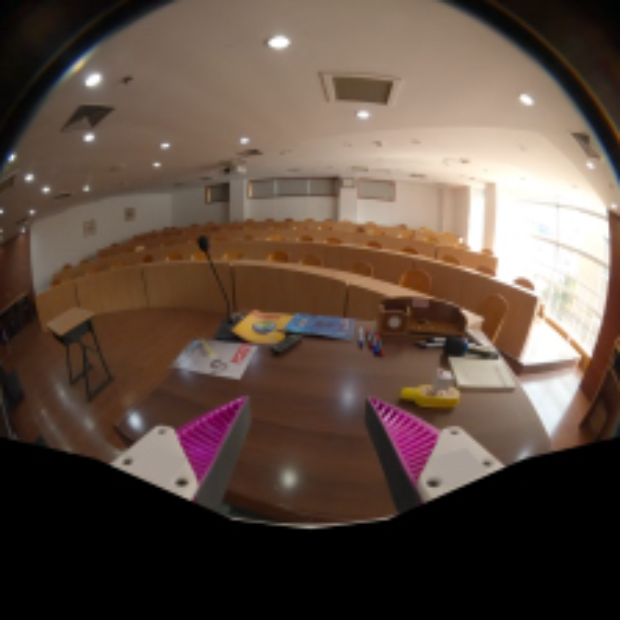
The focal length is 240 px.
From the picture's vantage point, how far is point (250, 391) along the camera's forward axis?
0.647 meters

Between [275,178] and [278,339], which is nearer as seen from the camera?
[278,339]

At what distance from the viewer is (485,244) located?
4.702 m

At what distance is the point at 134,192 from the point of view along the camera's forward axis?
4.578m

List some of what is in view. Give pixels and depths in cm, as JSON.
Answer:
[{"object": "dark brown wooden table", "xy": [305, 388], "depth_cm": 66.9}]

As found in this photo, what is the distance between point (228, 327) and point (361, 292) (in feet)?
4.746

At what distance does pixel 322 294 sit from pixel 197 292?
77.79 inches

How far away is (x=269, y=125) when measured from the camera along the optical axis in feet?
6.696

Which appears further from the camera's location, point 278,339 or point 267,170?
point 267,170

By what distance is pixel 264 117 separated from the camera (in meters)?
1.777

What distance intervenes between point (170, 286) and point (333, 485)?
3733 millimetres

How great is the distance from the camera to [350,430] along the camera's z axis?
521 millimetres

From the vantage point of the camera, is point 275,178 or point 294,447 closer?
point 294,447

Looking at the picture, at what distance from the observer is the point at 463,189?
5188 mm

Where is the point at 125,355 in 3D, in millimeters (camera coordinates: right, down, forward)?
(-2194, 555, 2207)

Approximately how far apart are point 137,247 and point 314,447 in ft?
18.268

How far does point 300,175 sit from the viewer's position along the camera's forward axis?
630.3 centimetres

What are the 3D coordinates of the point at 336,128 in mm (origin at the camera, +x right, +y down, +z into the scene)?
(296, -2054, 2177)
